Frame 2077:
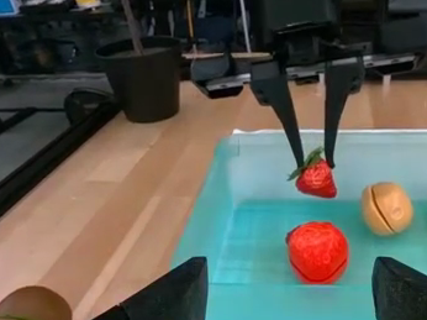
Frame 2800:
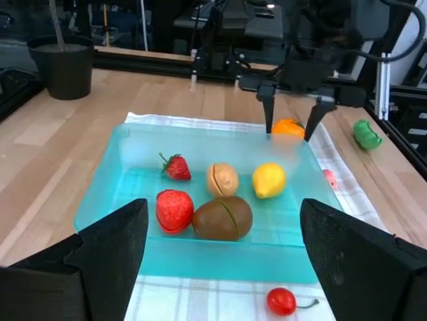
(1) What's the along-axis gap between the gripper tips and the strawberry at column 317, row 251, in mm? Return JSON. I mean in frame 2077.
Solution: {"result_mm": 150}
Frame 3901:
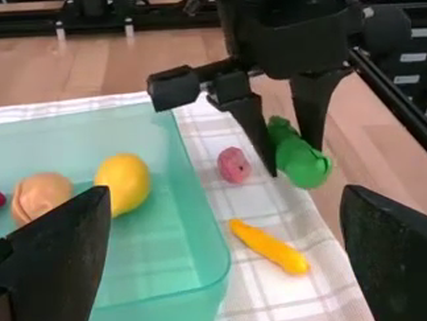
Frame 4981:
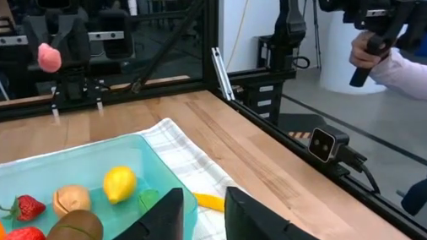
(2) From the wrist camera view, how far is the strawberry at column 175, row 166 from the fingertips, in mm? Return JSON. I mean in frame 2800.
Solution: {"result_mm": 280}
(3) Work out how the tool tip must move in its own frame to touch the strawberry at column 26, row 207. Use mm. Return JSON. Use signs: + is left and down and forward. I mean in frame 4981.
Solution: {"left_mm": 198, "down_mm": 120, "forward_mm": 190}
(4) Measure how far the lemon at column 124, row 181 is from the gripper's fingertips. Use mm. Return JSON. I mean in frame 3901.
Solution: {"result_mm": 224}
